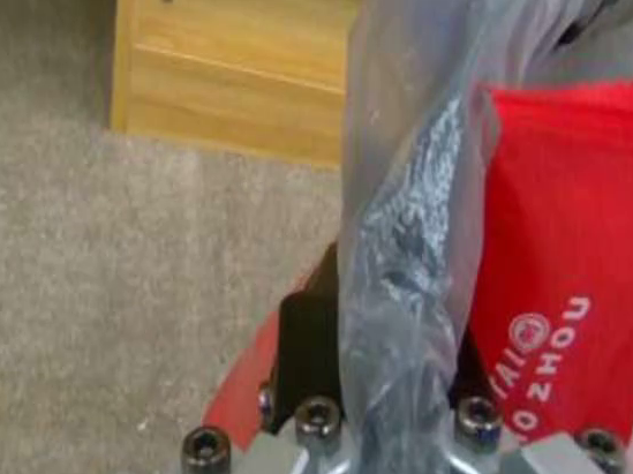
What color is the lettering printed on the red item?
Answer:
The lettering is white.
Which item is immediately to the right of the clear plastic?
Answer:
The red item with printed lettering
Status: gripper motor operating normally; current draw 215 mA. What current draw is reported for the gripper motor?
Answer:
The reported current draw is 215 mA.
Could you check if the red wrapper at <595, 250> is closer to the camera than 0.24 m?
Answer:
yep
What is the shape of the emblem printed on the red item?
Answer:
Round
